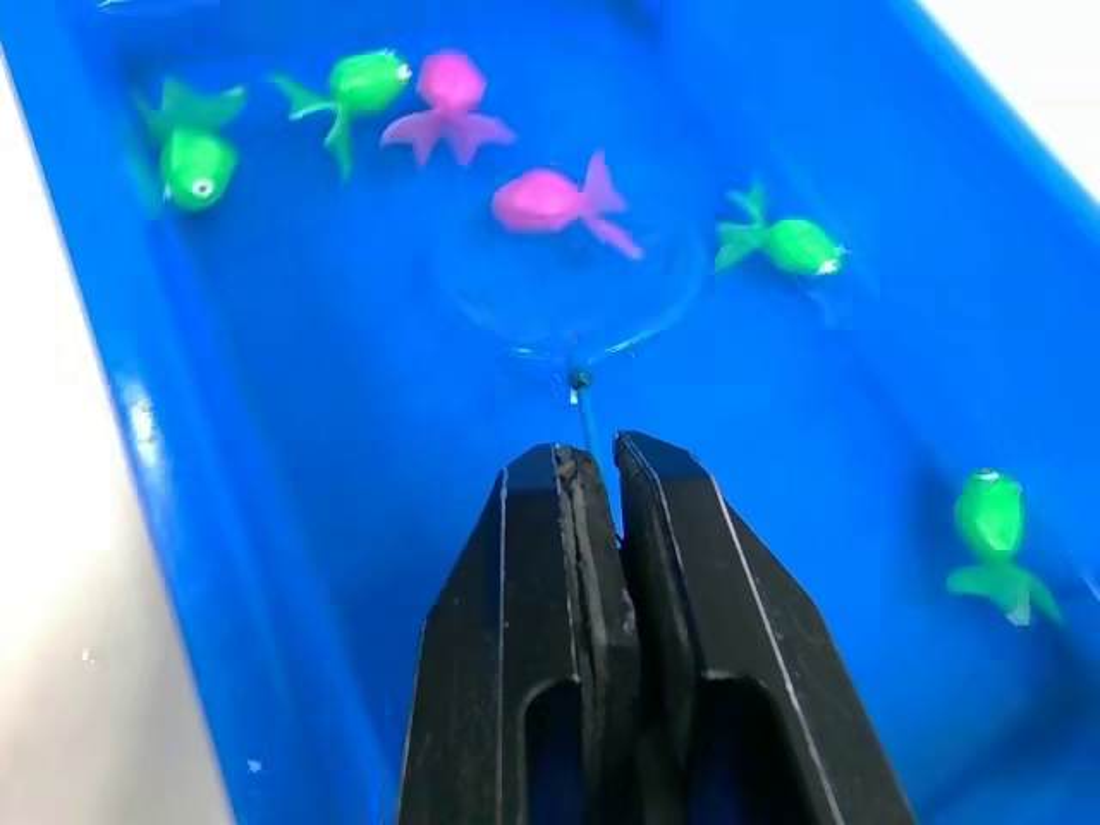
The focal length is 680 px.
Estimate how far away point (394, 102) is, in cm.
19.0
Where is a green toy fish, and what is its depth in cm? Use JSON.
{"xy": [196, 158], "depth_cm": 16.0}
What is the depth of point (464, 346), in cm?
16.6
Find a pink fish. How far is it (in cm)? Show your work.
Pixel: (452, 85)
Edge pixels: (382, 145), (484, 92)
Apparent span = sqrt((484 - 382)**2 + (145 - 92)**2) = 115 px
Physical span ~ 3.2 cm
Distance from the camera = focal length * physical span / apparent span = 680 * 3.2 / 115 = 18.9 cm
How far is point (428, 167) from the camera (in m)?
0.187
